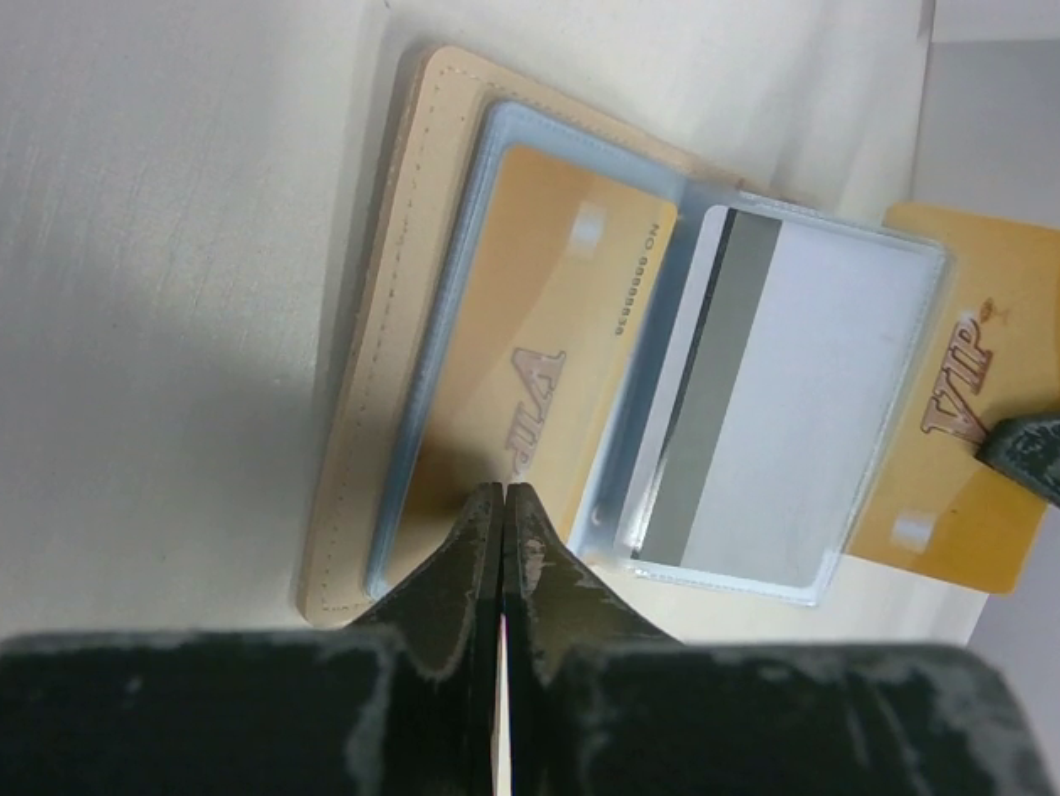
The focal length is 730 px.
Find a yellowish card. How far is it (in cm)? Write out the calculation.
Pixel: (1045, 282)
Edge pixels: (952, 581), (1019, 223)
Apparent span = √((1019 − 952)² + (581 − 223)²) = 364 px
Actual span ≈ 8.5 cm
Depth = focal length × actual span ÷ apparent span = 730 × 8.5 ÷ 364 = 17.0 cm
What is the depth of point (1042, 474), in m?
0.164
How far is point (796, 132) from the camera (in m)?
0.198
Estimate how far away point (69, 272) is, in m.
0.093
